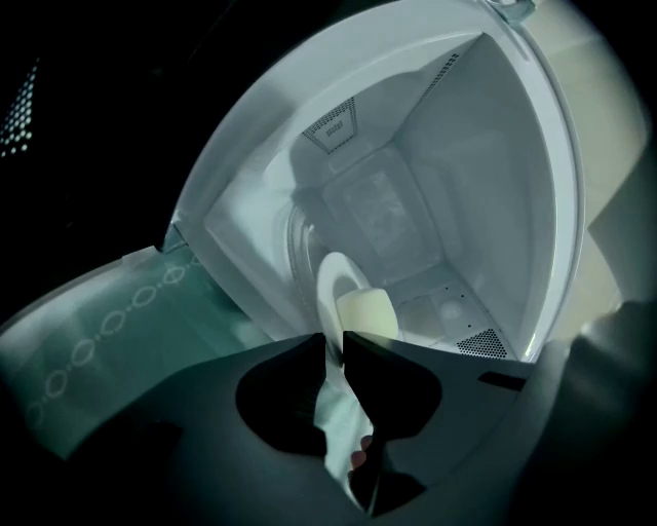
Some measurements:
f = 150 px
| pixel (359, 187) distance from lens | 281 mm |
| Euclidean distance pixel (247, 333) to pixel (277, 279) | 56 mm |
| closer: pixel (247, 333) or pixel (383, 150) | pixel (247, 333) |
| distance from camera to pixel (389, 137) | 194 mm |
